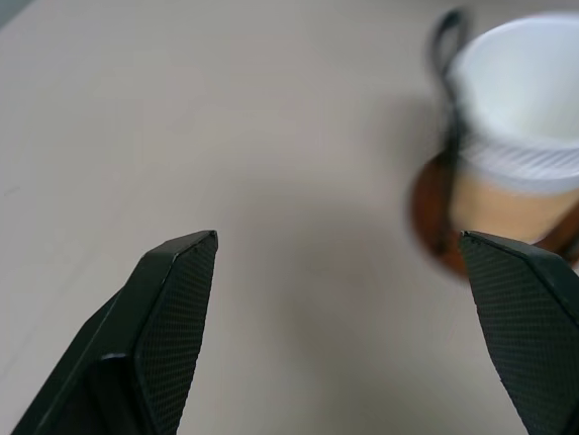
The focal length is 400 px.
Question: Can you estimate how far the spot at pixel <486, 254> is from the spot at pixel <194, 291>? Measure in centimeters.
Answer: 6.5 cm

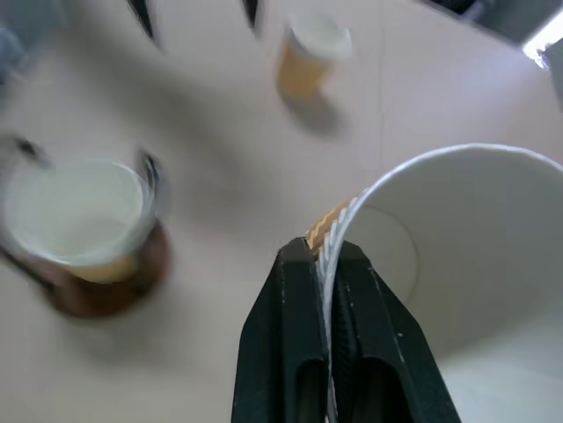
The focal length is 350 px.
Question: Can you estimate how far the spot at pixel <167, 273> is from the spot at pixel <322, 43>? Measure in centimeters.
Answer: 28.1 cm

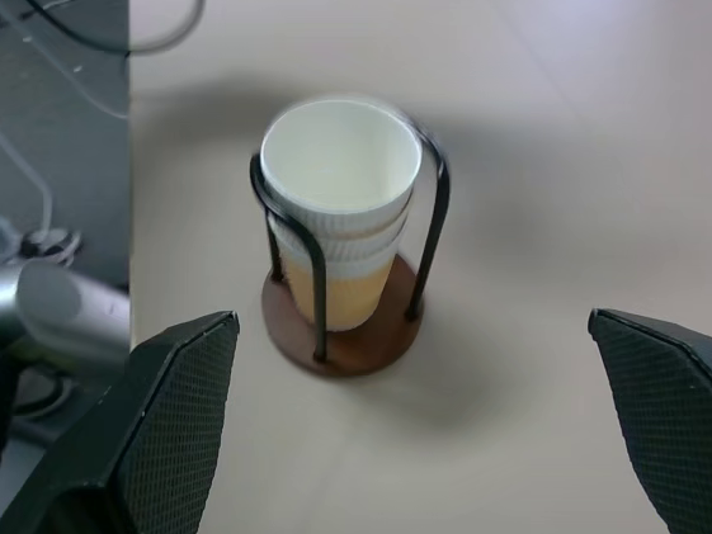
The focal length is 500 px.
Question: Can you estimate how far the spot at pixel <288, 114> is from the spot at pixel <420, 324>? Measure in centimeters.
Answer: 15.7 cm

